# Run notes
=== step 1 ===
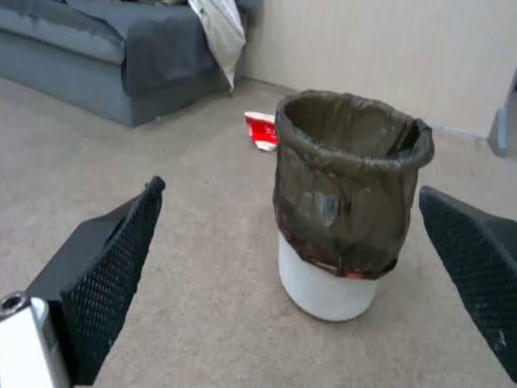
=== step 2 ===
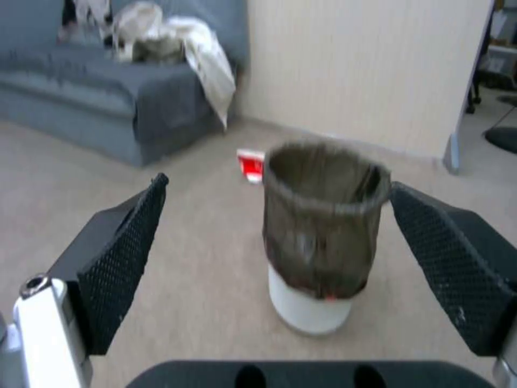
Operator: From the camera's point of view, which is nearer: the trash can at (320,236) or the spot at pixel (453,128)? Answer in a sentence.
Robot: The trash can at (320,236) is nearer the lens.
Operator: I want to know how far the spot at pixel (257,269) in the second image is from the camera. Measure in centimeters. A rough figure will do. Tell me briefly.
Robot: Looks like 68 cm.
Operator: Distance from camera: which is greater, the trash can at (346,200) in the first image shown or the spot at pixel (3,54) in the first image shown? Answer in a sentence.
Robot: The spot at pixel (3,54) in the first image shown is deeper.
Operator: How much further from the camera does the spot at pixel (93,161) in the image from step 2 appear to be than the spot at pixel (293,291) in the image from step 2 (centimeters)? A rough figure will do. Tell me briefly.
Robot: Around 62 cm, I think.
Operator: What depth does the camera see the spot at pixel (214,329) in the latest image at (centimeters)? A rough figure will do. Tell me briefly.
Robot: 53 cm from the camera.
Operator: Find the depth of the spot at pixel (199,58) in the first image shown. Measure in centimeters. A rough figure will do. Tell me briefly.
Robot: Looks like 122 cm.
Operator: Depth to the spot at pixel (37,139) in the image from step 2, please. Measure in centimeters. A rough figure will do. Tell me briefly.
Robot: About 129 cm.
